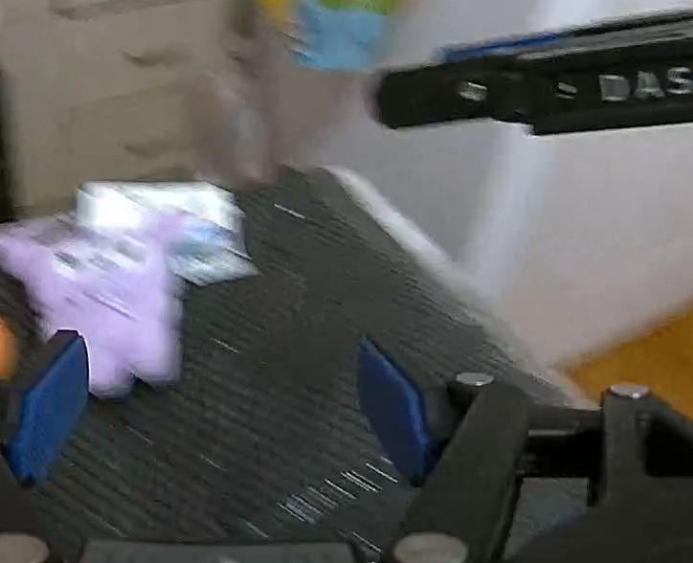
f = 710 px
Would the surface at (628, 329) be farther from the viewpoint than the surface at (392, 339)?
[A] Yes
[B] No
[A] Yes
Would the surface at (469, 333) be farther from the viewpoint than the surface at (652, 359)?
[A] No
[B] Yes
[A] No
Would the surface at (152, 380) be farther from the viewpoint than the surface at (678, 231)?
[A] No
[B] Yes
[A] No
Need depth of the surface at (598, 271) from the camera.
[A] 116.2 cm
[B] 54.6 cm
[A] 116.2 cm
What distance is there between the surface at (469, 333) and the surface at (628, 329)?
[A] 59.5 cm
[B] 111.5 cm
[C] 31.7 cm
[B] 111.5 cm
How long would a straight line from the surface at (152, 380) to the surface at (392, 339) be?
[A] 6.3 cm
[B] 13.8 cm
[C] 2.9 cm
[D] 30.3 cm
[B] 13.8 cm
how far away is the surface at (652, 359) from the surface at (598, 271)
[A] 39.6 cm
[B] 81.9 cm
[A] 39.6 cm
